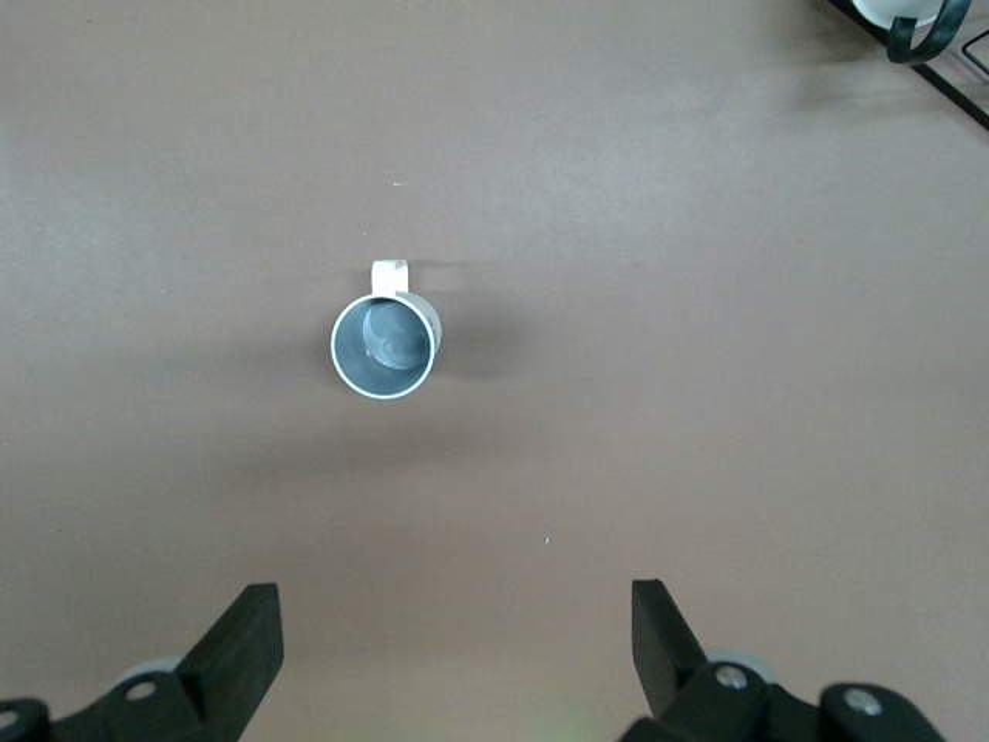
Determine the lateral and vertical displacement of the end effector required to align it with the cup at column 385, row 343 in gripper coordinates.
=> 9.1 cm left / 4.1 cm up.
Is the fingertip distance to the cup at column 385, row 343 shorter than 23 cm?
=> Nope.
